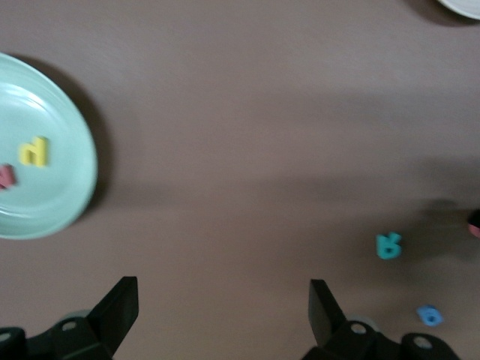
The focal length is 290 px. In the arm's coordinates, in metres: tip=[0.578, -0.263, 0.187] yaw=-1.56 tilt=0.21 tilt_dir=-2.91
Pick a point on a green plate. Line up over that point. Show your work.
Green plate: at (50, 194)
Spot straight below the gripper: (226, 189)
Offset right in the image: about -0.204 m
Offset up in the image: about 0.003 m
Image right, in the arm's axes = (cos(yaw), sin(yaw)) = (cos(-1.56), sin(-1.56)) = (0.011, -1.000)
Image up, in the arm's axes = (-sin(yaw), cos(yaw)) = (1.000, 0.011)
Move = offset right * image right + offset up * image up = -0.204 * (0.011, -1.000) + 0.003 * (1.000, 0.011) = (0.001, 0.204) m
New position = tip + move = (0.578, -0.263) + (0.001, 0.204) = (0.579, -0.059) m
Length of the move = sqrt(0.001^2 + 0.204^2) = 0.204 m
Lined up before moving (within 0.02 m)? 0.204 >= 0.02, so no
